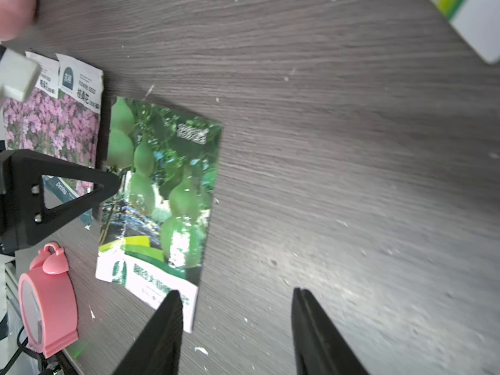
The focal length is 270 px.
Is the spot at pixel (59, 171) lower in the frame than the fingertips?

no

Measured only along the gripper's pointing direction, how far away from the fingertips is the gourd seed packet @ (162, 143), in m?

0.146

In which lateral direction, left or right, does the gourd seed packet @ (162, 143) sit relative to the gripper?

left

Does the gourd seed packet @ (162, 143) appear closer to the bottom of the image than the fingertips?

no

